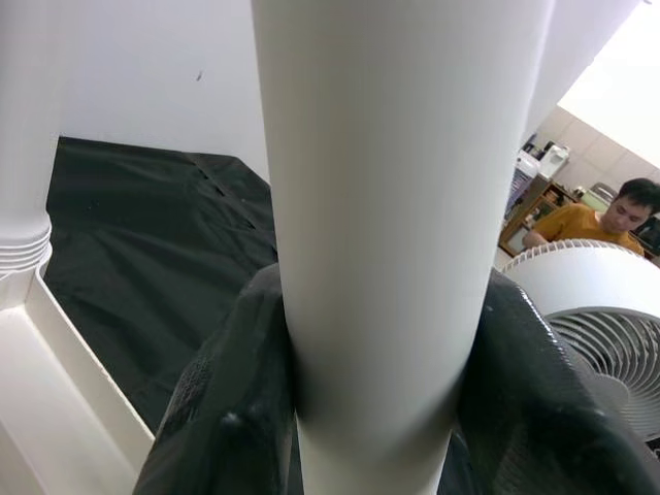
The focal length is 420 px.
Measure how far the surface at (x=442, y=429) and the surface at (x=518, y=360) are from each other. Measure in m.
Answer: 0.023m
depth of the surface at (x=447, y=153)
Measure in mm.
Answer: 51mm
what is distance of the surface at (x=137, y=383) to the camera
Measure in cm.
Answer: 32.7cm
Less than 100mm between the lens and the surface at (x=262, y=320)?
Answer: yep
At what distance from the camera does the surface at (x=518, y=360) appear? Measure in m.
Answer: 0.059m
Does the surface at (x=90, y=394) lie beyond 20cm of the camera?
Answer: yep
